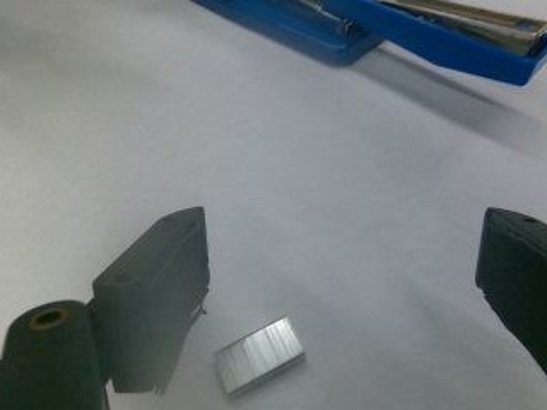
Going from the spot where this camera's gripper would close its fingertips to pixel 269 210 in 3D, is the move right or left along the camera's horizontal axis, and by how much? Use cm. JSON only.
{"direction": "left", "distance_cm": 2.1}

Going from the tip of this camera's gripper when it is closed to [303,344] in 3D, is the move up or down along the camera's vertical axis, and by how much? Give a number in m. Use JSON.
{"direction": "down", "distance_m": 0.037}

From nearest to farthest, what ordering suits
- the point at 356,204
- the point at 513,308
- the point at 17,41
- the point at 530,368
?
1. the point at 513,308
2. the point at 530,368
3. the point at 356,204
4. the point at 17,41

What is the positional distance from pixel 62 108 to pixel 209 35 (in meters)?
0.089

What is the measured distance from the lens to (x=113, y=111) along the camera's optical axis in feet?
0.614

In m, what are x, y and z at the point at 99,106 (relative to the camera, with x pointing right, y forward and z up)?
(-0.084, 0.190, 0.048)

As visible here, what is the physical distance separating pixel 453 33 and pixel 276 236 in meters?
0.111

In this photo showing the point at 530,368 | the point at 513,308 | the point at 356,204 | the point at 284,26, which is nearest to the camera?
the point at 513,308

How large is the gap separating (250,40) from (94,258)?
0.475 ft

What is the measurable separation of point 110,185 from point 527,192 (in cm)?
16.9

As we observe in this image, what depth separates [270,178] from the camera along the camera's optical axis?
0.506 feet

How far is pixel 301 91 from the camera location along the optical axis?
0.184 metres

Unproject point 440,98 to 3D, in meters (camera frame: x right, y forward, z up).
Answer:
(0.081, 0.174, 0.052)

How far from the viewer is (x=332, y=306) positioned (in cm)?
12.1

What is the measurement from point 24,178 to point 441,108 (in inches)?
7.40

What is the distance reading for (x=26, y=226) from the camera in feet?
0.498

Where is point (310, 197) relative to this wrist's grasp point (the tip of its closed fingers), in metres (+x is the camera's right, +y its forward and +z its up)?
(-0.005, 0.036, 0.009)

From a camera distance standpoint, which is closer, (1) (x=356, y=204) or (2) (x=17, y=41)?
(1) (x=356, y=204)

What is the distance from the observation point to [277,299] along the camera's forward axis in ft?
0.408

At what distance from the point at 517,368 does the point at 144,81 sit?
0.667 feet

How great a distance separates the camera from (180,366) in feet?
0.380

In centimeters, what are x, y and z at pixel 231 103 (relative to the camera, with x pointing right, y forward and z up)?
(-2.0, 18.3, 5.0)

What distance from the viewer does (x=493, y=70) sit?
142 mm

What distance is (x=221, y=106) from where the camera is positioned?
183mm

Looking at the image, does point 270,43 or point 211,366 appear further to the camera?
point 270,43

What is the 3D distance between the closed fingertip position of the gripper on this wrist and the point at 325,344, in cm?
3.7

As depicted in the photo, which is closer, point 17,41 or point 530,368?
point 530,368
